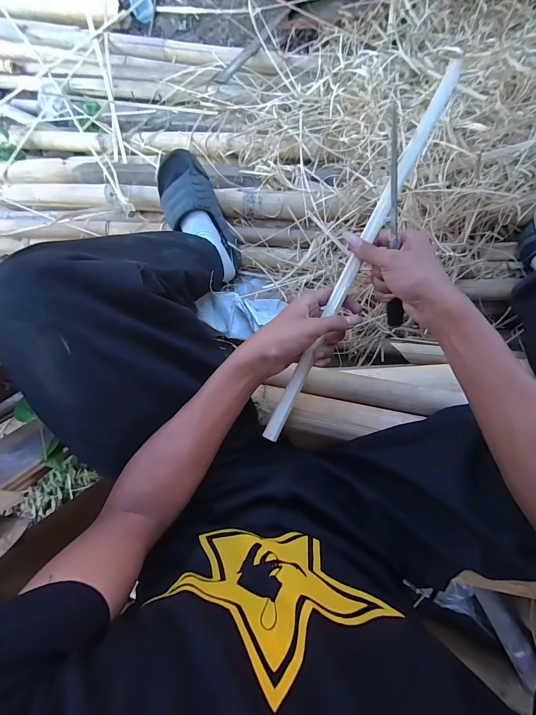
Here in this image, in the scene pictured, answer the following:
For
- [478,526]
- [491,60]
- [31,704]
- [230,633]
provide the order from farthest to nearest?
[491,60] > [478,526] > [230,633] > [31,704]

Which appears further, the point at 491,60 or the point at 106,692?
the point at 491,60

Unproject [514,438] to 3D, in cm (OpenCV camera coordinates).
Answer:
(21.9, 7.2, 28.3)

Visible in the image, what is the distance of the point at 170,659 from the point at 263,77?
110.7 centimetres

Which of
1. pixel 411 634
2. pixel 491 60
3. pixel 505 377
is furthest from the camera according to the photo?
pixel 491 60

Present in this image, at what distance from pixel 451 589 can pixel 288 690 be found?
2.384ft

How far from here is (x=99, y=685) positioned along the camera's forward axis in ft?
0.530

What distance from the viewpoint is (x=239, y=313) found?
26.33 inches

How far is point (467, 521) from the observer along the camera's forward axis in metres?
0.329

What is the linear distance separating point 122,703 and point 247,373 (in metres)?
0.246

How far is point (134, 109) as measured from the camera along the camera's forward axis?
889 mm

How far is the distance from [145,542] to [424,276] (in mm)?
381

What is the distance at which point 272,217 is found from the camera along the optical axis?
0.675 m

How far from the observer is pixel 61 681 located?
16.2 centimetres

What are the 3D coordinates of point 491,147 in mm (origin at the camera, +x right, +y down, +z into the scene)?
(381, -357, 544)

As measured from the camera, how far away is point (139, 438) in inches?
14.26

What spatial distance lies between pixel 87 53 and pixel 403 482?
133.2 cm

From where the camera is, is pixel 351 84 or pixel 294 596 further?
pixel 351 84

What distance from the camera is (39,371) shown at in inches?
11.97

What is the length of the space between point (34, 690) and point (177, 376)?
24.8 centimetres

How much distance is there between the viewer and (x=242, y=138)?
75.5cm

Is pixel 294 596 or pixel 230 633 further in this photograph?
pixel 294 596

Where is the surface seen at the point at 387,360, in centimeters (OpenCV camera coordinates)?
(23.7, 0.6, 63.4)
